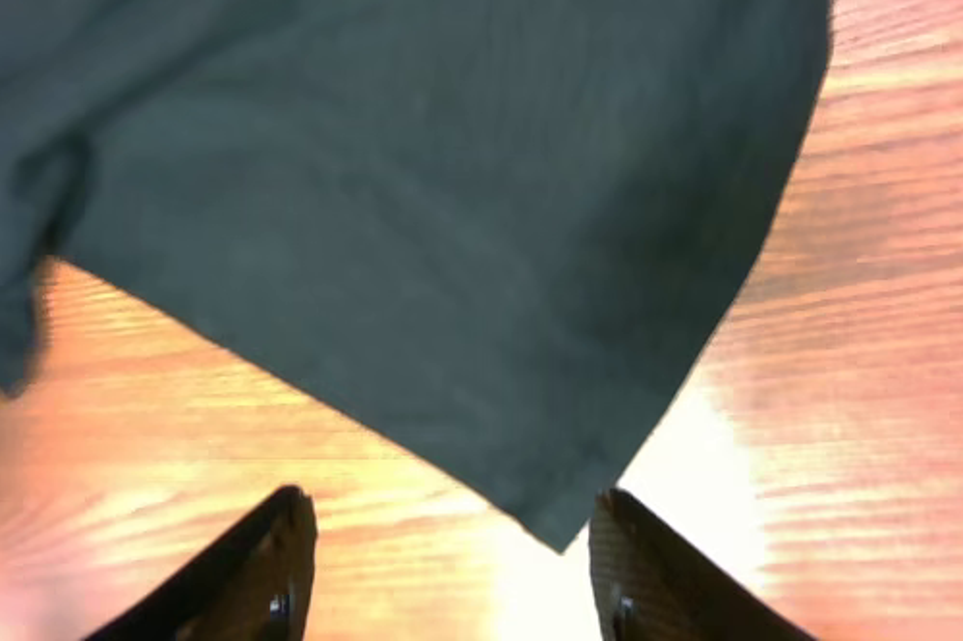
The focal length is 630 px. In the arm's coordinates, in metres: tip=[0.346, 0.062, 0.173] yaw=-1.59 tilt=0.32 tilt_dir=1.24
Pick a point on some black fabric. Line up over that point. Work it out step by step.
Black fabric: at (419, 157)
Going straight down, the gripper lands at: (587, 239)
Gap right in the image ~ -0.075 m
Gap up in the image ~ 0.031 m
Image right, in the arm's axes = (cos(yaw), sin(yaw)) = (cos(-1.59), sin(-1.59)) = (-0.019, -1.000)
Image up, in the arm's axes = (-sin(yaw), cos(yaw)) = (1.000, -0.019)
Move = gap right * image right + gap up * image up = -0.075 * (-0.019, -1.000) + 0.031 * (1.000, -0.019) = (0.032, 0.074) m
Target = tip + move = (0.346, 0.062) + (0.032, 0.074) = (0.378, 0.136) m
Distance to move = sqrt(0.032**2 + 0.074**2) = 0.081 m
Already lined up (within 0.02 m)? 0.081 >= 0.02, so no
